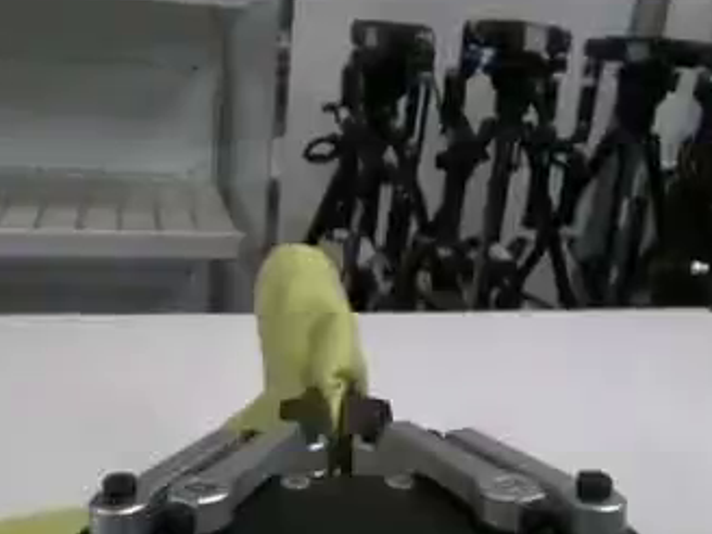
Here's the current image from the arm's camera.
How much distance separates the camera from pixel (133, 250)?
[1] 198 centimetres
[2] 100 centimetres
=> 2
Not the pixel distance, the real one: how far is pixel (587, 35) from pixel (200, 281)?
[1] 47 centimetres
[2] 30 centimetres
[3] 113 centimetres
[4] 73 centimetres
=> 3
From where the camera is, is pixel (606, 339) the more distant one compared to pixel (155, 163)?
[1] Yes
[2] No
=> 2
